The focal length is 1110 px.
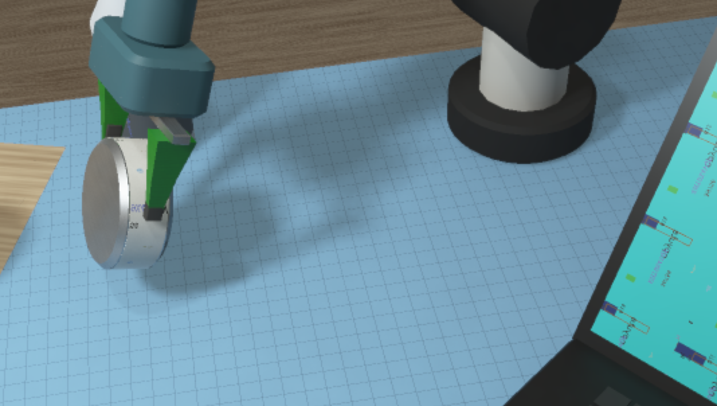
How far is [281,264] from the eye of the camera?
30.61 inches

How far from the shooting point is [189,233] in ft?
2.63

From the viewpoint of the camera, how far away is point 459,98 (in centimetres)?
86.1

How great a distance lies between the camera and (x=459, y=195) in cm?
82.9

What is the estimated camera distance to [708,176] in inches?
25.82

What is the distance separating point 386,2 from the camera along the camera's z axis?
97.54 inches

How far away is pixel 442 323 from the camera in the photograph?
734 millimetres

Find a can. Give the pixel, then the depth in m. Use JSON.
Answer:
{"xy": [121, 207], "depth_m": 0.670}
